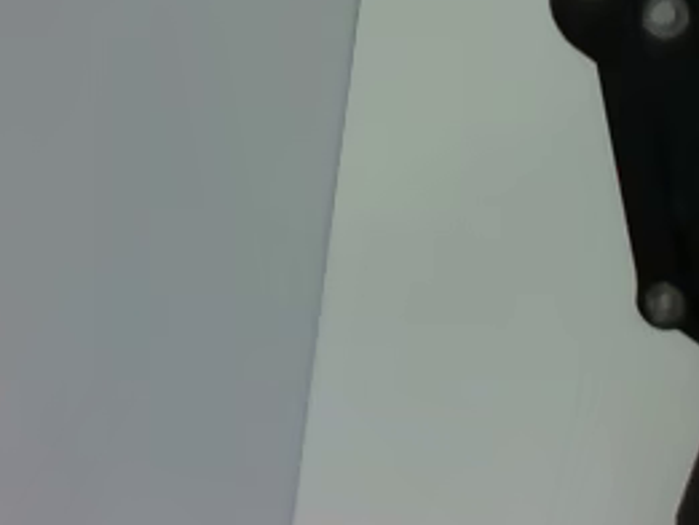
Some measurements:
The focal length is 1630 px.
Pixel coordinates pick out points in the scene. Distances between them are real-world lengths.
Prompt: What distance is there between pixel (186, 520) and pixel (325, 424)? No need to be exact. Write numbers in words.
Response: six centimetres

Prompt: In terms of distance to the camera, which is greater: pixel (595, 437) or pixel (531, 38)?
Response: pixel (531, 38)

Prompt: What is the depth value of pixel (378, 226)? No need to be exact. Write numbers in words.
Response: fifty-five centimetres

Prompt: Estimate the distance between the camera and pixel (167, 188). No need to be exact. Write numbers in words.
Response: fifty-two centimetres

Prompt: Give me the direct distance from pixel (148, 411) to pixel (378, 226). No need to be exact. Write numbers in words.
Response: eleven centimetres

